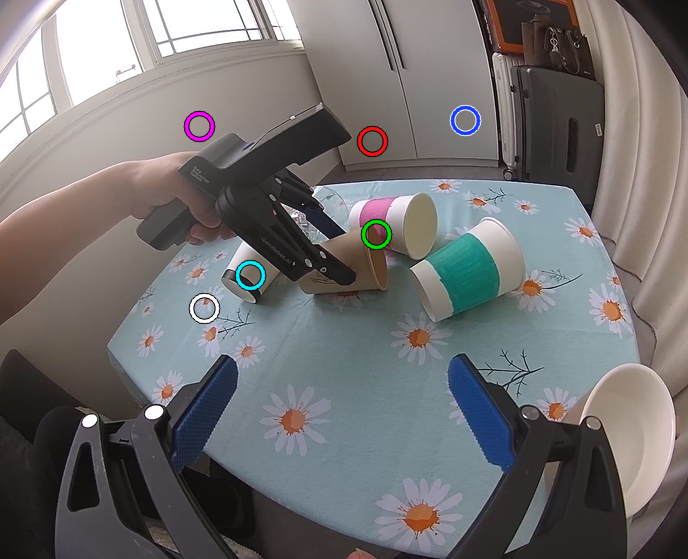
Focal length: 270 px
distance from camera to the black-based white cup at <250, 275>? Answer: The black-based white cup at <250, 275> sits about 30.3 cm away.
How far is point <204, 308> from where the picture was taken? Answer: It's 35.8 cm away.
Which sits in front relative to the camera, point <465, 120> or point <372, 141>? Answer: Point <465, 120> is in front.
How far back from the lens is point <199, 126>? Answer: It's roughly 75.2 cm from the lens.
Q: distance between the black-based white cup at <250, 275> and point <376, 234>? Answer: I get 15.4 cm.
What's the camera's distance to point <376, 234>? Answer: 27.3 cm from the camera.
